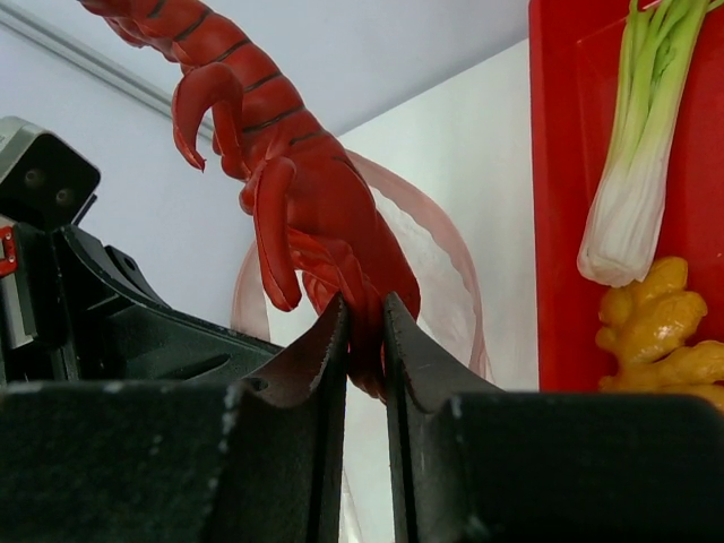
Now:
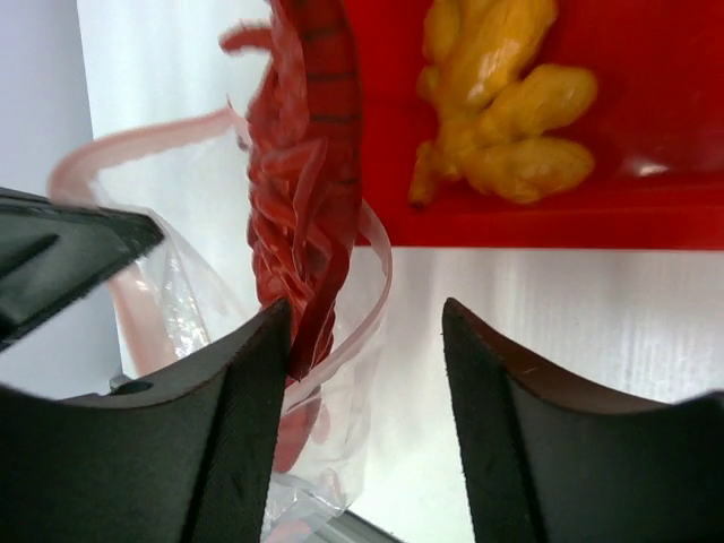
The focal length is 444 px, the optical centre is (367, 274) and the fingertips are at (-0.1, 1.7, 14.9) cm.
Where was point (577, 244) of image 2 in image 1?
out of view
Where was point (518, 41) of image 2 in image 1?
[683, 322]
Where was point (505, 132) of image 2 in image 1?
[683, 378]
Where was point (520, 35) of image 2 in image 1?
[685, 319]
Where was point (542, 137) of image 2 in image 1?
[714, 385]
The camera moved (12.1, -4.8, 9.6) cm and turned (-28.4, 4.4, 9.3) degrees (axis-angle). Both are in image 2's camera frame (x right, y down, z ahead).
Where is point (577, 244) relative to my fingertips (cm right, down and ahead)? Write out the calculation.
Match in image 1: out of view, so can't triangulate
Depth by eye ≈ 14.8 cm
Right of the camera = (x - centre x) * depth / focal length = (577 - 367) * 14.8 / 444 = 7.0 cm
Down from the camera = (y - centre y) * depth / focal length = (244 - 274) * 14.8 / 444 = -1.0 cm
From the fingertips = (right, down, depth) - fingertips = (7.0, -1.0, 14.8) - (-0.1, 1.7, 14.9) = (7.1, -2.7, -0.1) cm
Between the fingers? no
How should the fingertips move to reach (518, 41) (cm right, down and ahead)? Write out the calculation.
Match in image 1: (683, 322)
Lens distortion: small
Corrected for the turn = (683, 322) rotated by (28.4, -4.4, -9.3) degrees = (648, 43)
Disparity in x = 648 - 518 = 130 px
Pixels from centre = 648 - 367 = 281 px
Depth = (focal length * move right - pixels from centre * move ahead) / disparity = (444 * 12.1 - 281 * 9.6) / 130 = (5372.4 - 2697.6) / 130 = 2674.8 / 130 = 20.6 cm
Right of the camera ≈ 7.1 cm
Down from the camera ≈ -11.0 cm
From the fingertips = (right, down, depth) - fingertips = (7.1, -11.0, 20.6) - (-0.1, 1.7, 14.9) = (7.2, -12.7, 5.7) cm
Between the fingers? no
